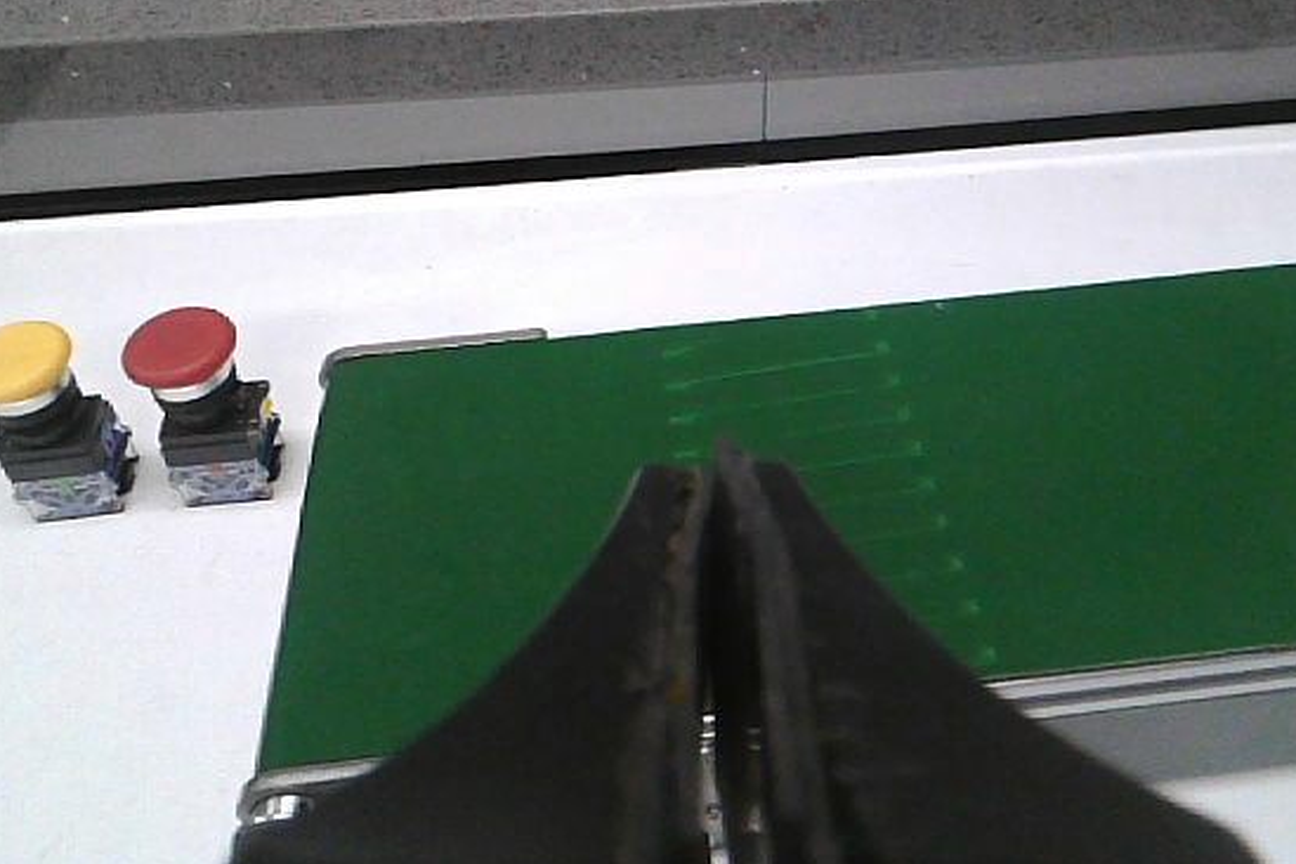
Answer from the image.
Determine whether the red button at (180, 348) is wider than 3 inches.
A: Yes
B: No
B
